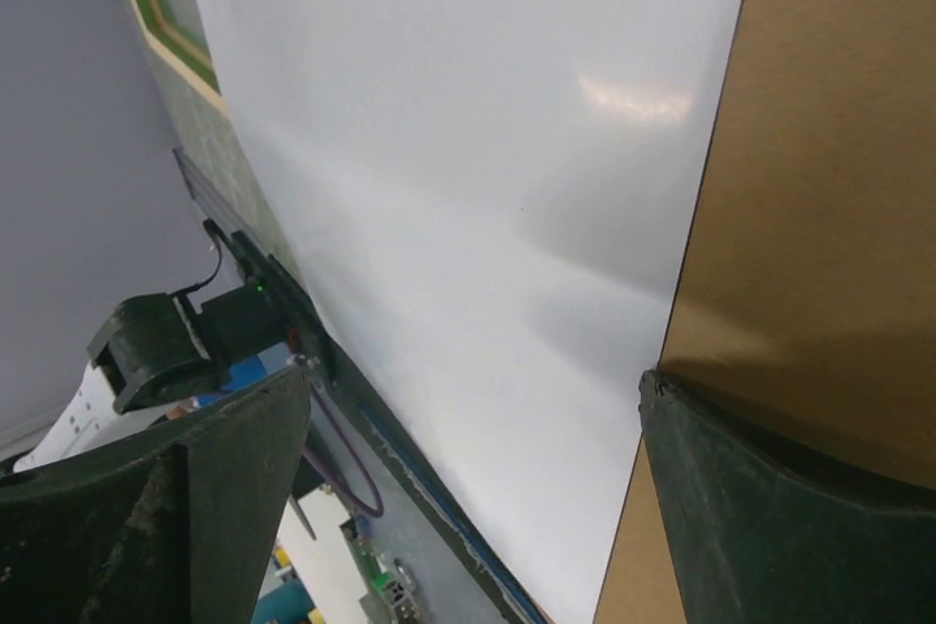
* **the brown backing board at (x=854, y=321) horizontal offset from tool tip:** Right by 7.1 cm.
